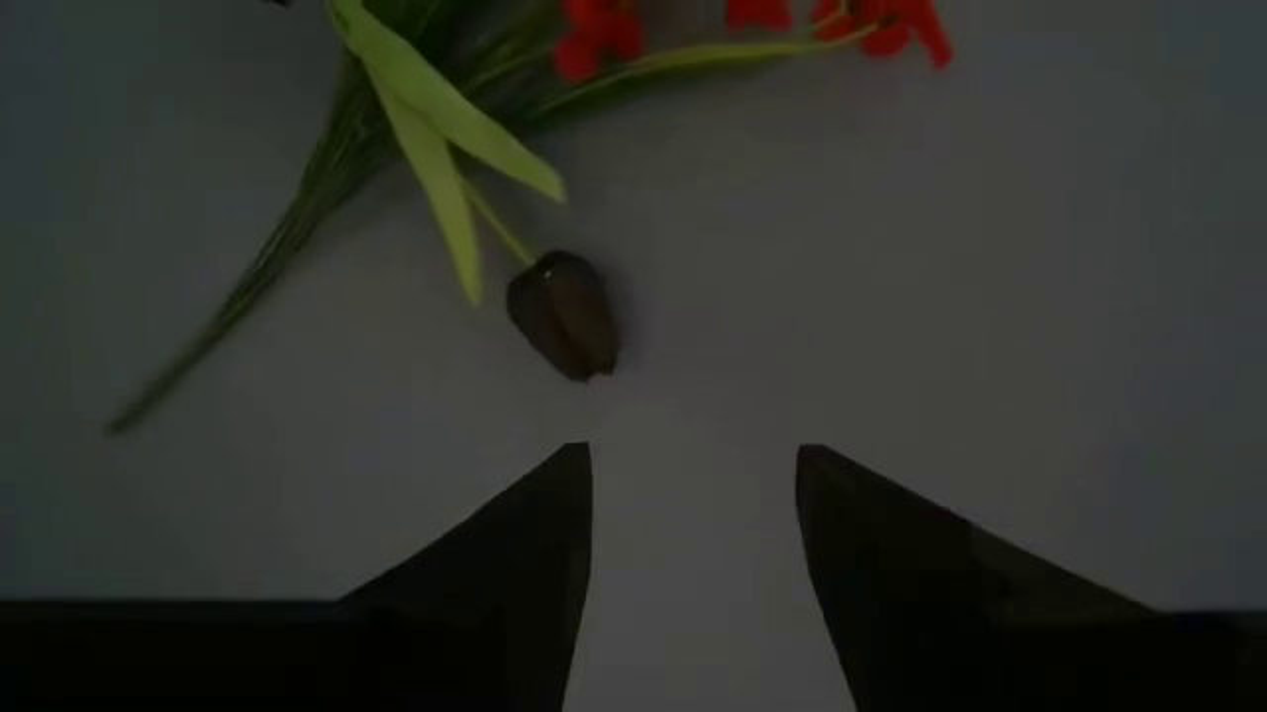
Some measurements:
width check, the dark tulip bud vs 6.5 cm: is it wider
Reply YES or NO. NO
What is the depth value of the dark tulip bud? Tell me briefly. I'd estimate 21.7 cm.
